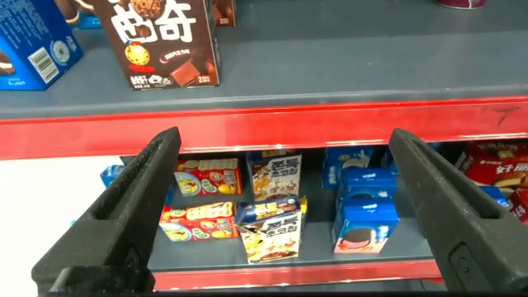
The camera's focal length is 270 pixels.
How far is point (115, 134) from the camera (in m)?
0.239
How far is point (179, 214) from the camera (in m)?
0.504
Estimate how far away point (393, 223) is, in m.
0.461
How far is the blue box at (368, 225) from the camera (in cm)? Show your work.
Actual size ≈ 10.8 cm
Opposite edges: (333, 225), (396, 225)
Apparent size = 396 - 333 = 63 px
Distance = focal length · actual size / apparent size = 270 · 10.8 / 63 = 46.3 cm
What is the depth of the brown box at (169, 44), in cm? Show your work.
Actual size ≈ 8.7 cm
Opposite edges: (112, 44), (216, 44)
Apparent size = 216 - 112 = 104 px
Distance = focal length · actual size / apparent size = 270 · 8.7 / 104 = 22.6 cm
